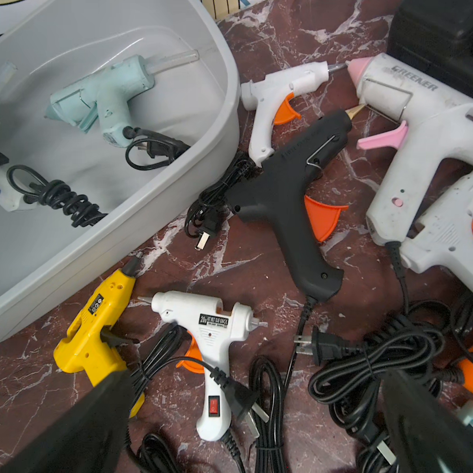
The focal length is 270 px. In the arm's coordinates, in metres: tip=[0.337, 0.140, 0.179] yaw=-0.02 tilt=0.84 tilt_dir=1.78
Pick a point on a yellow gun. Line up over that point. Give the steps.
Yellow gun: at (86, 350)
Going straight down, the gripper lands at: (297, 357)
Gap right in the image ≈ -0.215 m
Gap up in the image ≈ 0.001 m
Image right, in the arm's axes = (cos(yaw), sin(yaw)) = (cos(-0.02), sin(-0.02)) = (1.000, -0.020)
Image up, in the arm's axes = (-sin(yaw), cos(yaw)) = (0.020, 1.000)
Move = gap right · image right + gap up · image up = -0.215 · (1.000, -0.020) + 0.001 · (0.020, 1.000) = (-0.215, 0.005) m
New position = tip + move = (0.337, 0.140) + (-0.215, 0.005) = (0.122, 0.145) m
Length of the move = √((-0.215)² + 0.005²) = 0.215 m
Lined up before moving (within 0.02 m)? 0.215 ≥ 0.02, so no
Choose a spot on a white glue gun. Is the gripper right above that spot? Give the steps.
White glue gun: at (265, 95)
Going straight down, the gripper lands at: (297, 357)
Gap right in the image ≈ -0.023 m
Gap up in the image ≈ 0.255 m
Image right, in the arm's axes = (cos(yaw), sin(yaw)) = (cos(-0.02), sin(-0.02)) = (1.000, -0.020)
Image up, in the arm's axes = (-sin(yaw), cos(yaw)) = (0.020, 1.000)
Move = gap right · image right + gap up · image up = -0.023 · (1.000, -0.020) + 0.255 · (0.020, 1.000) = (-0.018, 0.255) m
New position = tip + move = (0.337, 0.140) + (-0.018, 0.255) = (0.319, 0.395) m
Length of the move = √((-0.018)² + 0.255²) = 0.256 m
Lined up (within 0.02 m)? 0.256 ≥ 0.02, so no
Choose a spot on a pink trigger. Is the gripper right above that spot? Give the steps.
Pink trigger: at (391, 138)
Going straight down, the gripper lands at: (297, 357)
Gap right in the image ≈ 0.099 m
Gap up in the image ≈ 0.182 m
Image right, in the arm's axes = (cos(yaw), sin(yaw)) = (cos(-0.02), sin(-0.02)) = (1.000, -0.020)
Image up, in the arm's axes = (-sin(yaw), cos(yaw)) = (0.020, 1.000)
Move = gap right · image right + gap up · image up = 0.099 · (1.000, -0.020) + 0.182 · (0.020, 1.000) = (0.103, 0.180) m
New position = tip + move = (0.337, 0.140) + (0.103, 0.180) = (0.440, 0.320) m
Length of the move = √(0.103² + 0.180²) = 0.207 m
Lined up (within 0.02 m)? 0.207 ≥ 0.02, so no
